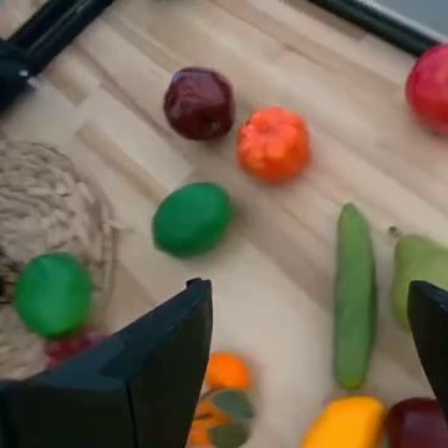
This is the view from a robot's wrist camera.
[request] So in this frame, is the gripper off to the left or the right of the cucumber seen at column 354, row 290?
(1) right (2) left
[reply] 2
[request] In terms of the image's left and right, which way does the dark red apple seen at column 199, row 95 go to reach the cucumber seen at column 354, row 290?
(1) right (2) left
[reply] 1
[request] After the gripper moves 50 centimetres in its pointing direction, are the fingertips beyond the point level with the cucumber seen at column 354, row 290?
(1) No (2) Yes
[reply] 2
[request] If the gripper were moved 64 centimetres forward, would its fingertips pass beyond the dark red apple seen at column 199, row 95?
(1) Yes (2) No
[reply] 1
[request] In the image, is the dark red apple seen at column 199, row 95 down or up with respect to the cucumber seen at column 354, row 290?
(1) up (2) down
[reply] 1
